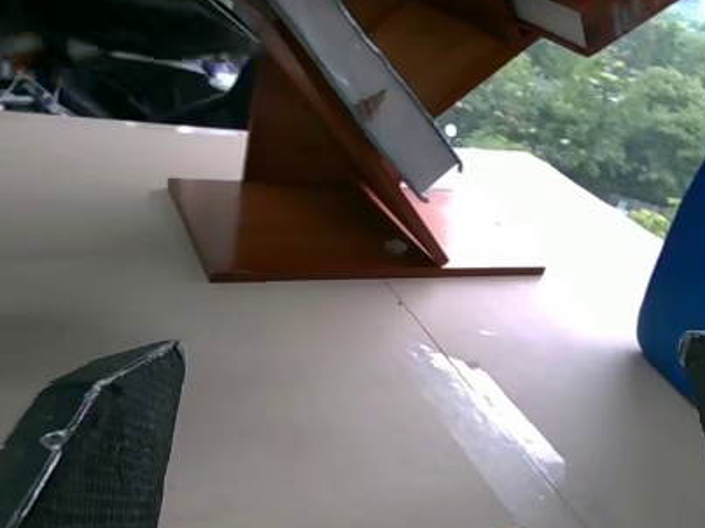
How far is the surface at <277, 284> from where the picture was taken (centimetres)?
about 47.2 cm

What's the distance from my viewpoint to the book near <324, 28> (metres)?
about 0.362 m

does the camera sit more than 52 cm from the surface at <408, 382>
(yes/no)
no

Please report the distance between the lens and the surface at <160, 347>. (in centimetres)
about 9.5 cm

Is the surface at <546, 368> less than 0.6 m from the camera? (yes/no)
yes

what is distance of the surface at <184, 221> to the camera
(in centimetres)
about 51.6 cm

